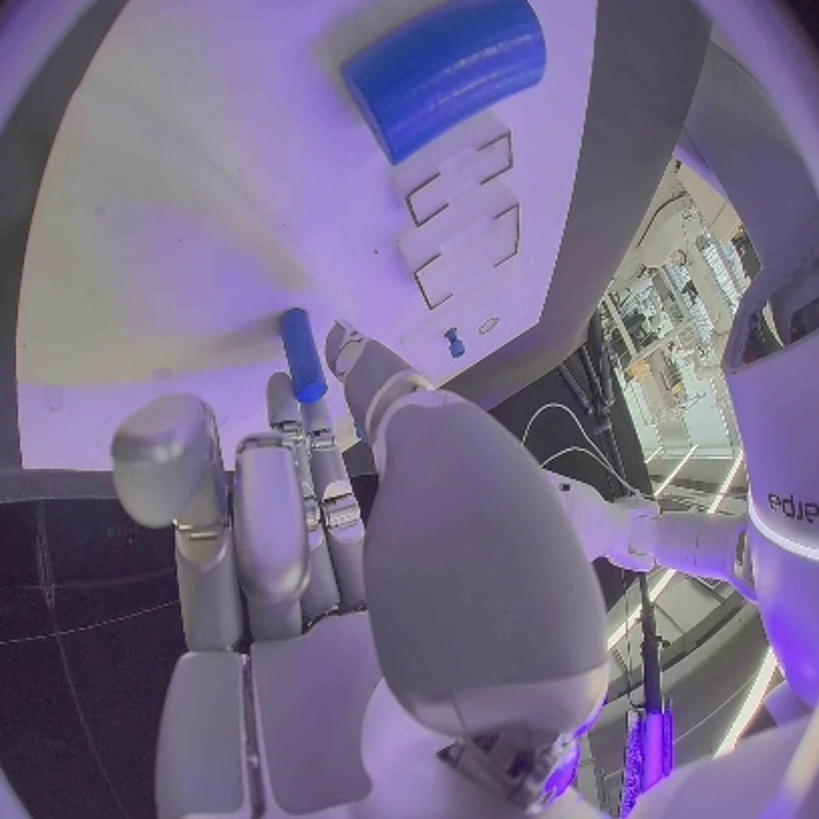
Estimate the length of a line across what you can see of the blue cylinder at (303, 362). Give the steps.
Actual size ≈ 4.2 cm
Opposite edges: (289, 311), (314, 401)
Size in pixels = √((314 − 289)² + (401 − 311)²) = 93 px
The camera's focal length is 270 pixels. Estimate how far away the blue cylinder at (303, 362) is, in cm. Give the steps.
Distance = focal length × actual size ÷ size in pixels = 270 × 4.2 ÷ 93 = 12.2 cm
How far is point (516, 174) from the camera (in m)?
0.112
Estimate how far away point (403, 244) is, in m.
0.131
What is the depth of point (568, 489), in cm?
32.3
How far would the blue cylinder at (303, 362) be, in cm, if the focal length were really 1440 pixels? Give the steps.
Distance = focal length × actual size ÷ size in pixels = 1440 × 4.2 ÷ 93 = 65.0 cm
